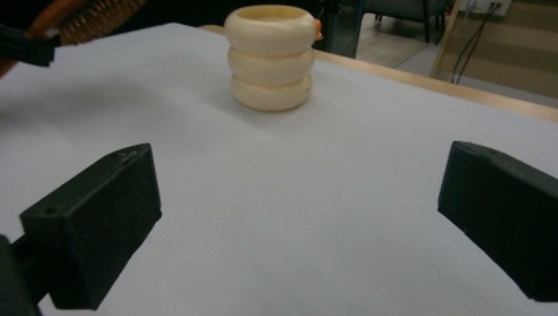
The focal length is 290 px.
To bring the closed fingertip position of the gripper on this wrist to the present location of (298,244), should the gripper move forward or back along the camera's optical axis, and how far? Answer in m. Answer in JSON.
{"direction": "forward", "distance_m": 0.083}

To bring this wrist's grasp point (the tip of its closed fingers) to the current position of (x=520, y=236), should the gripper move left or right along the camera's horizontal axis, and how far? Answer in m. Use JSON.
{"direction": "right", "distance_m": 0.049}

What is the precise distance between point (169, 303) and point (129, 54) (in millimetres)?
465

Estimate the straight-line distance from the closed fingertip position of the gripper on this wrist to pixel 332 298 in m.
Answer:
0.096

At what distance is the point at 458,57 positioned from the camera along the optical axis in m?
1.317

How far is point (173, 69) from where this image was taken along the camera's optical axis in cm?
44.2

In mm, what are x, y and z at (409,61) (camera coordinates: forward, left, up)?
(2504, -1156, 849)

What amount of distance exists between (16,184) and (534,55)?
5.202 feet

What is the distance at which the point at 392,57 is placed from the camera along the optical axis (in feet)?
8.486

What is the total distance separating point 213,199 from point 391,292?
0.461 ft

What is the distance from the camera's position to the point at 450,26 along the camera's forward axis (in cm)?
129.9

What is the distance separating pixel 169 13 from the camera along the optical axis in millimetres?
1290

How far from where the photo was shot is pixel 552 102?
3.766 feet

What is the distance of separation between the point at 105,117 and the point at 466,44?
4.861 ft

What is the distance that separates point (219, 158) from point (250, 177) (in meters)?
0.041

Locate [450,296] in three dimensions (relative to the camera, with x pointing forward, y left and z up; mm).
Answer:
(168, -102, -82)

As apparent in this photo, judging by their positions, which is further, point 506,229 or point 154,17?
point 154,17

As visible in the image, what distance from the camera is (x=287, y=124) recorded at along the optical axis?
1.046 ft

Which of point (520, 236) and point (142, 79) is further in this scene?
point (142, 79)

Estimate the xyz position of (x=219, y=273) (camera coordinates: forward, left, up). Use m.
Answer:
(0.178, 0.037, -0.072)

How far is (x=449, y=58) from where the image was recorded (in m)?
1.357

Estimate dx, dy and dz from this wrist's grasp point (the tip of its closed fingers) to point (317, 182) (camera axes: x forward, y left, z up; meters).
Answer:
(0.133, -0.025, -0.015)

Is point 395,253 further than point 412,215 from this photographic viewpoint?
No

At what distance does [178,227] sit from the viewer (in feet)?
0.676

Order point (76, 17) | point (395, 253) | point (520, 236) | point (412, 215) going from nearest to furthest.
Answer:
point (520, 236), point (395, 253), point (412, 215), point (76, 17)

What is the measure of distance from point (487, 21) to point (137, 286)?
1.545 m

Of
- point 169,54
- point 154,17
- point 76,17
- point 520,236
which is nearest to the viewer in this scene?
point 520,236
